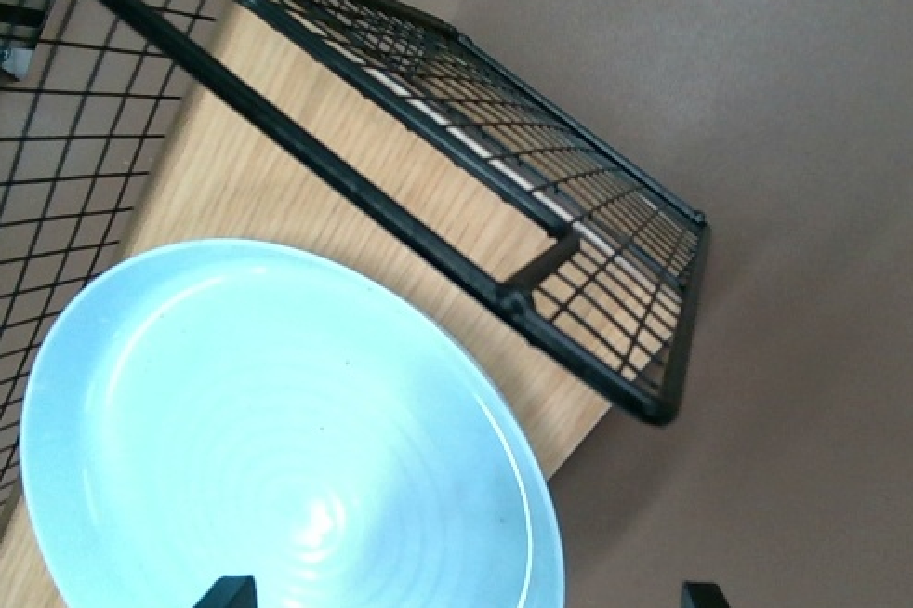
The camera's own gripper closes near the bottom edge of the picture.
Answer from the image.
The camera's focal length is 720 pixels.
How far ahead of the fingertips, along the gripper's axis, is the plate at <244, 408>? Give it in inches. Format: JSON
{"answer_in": 2.8}
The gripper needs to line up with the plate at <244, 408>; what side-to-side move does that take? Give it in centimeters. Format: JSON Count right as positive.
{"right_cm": -7.8}
